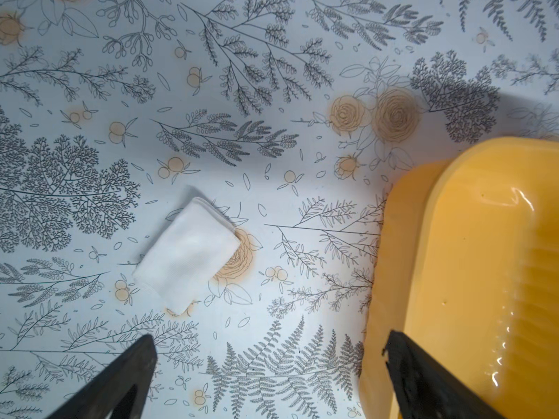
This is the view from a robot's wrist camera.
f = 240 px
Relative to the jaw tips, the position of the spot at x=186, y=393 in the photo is lower.
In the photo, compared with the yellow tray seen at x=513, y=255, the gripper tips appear lower.
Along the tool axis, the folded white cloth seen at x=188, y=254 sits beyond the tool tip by 8.2 cm.
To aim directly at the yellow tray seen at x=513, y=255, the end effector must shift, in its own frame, down.
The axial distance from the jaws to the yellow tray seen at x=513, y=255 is 11.0 cm.
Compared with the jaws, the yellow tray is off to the right.
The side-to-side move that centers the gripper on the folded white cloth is 6.1 cm to the left.
